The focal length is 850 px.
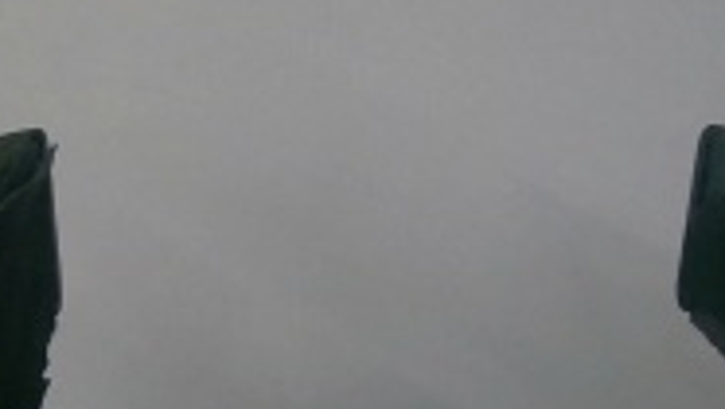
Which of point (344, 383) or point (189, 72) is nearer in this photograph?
point (344, 383)

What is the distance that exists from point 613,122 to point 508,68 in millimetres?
24

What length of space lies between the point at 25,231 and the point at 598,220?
10.5 centimetres

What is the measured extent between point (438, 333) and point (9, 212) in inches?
3.19

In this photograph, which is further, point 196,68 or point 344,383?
point 196,68

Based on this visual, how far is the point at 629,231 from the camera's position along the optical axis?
15.5cm

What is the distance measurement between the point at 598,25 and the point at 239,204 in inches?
3.45

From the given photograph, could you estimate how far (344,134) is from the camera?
0.551 ft

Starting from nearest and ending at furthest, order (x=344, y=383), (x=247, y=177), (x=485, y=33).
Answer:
(x=344, y=383) → (x=247, y=177) → (x=485, y=33)

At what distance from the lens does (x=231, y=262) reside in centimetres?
15.1

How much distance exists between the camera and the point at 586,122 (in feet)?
0.555

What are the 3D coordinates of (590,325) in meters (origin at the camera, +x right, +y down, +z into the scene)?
(0.037, 0.019, 0.145)

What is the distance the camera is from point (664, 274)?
0.150 metres

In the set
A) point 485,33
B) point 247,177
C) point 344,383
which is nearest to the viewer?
point 344,383

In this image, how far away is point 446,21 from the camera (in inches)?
7.31

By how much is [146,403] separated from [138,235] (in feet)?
0.106

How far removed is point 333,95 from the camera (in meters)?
0.174

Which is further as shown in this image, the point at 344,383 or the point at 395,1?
the point at 395,1

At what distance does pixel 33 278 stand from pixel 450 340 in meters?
0.076

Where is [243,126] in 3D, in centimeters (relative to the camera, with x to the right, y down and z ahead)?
(-2.4, -1.6, 16.9)

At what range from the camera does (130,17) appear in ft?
0.615

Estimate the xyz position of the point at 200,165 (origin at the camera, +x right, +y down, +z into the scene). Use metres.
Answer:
(-0.032, -0.008, 0.163)

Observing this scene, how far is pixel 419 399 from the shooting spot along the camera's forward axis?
0.451 ft
